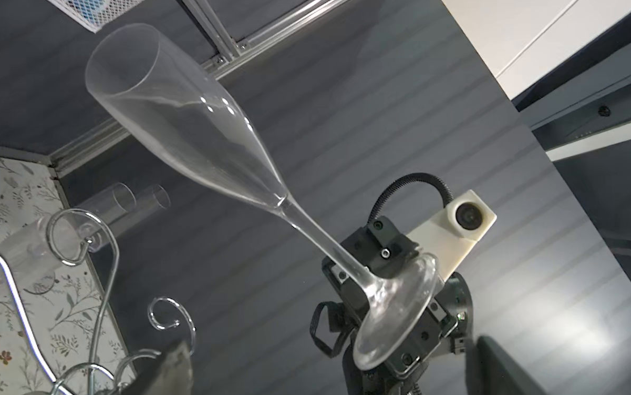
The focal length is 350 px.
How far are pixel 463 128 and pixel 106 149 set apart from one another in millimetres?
816

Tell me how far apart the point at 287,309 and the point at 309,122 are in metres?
0.38

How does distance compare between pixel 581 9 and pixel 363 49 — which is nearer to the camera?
pixel 363 49

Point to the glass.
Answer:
(201, 145)

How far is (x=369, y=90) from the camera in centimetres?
77.7

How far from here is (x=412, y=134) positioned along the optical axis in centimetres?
76.3

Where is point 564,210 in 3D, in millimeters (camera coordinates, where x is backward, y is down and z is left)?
(-726, 23, -522)

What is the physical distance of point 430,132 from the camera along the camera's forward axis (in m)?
0.76

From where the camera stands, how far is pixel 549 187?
0.73m

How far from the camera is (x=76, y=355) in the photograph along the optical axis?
631mm

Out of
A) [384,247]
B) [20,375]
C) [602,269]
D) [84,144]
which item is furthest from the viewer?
[84,144]

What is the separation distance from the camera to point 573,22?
5.997ft

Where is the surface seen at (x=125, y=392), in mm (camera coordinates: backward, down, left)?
(-80, 37, 39)

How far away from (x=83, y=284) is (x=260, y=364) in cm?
37.4

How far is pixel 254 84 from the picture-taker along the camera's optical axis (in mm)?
805

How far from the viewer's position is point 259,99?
80.2 cm

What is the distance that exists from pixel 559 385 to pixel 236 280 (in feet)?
2.23

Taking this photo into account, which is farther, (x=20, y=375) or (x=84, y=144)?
(x=84, y=144)
